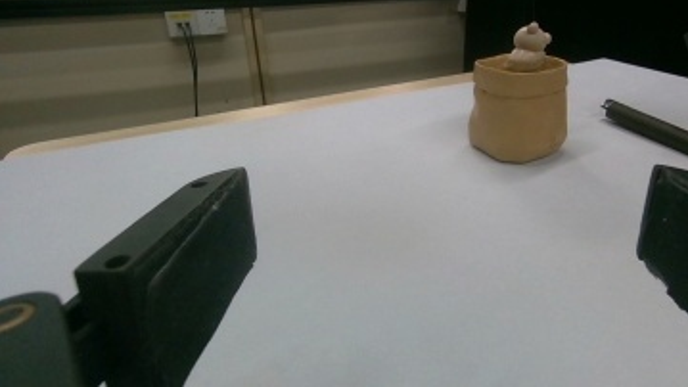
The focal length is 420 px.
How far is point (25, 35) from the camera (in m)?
1.117
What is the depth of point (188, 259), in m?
0.067
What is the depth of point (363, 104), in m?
0.478
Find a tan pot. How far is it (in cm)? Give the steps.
Location: (518, 119)
Endpoints: (474, 109), (566, 109)
Size in pixels = 566 - 474 = 92 px
Actual size ≈ 7.5 cm
Depth = focal length * actual size / size in pixels = 420 * 7.5 / 92 = 34.2 cm
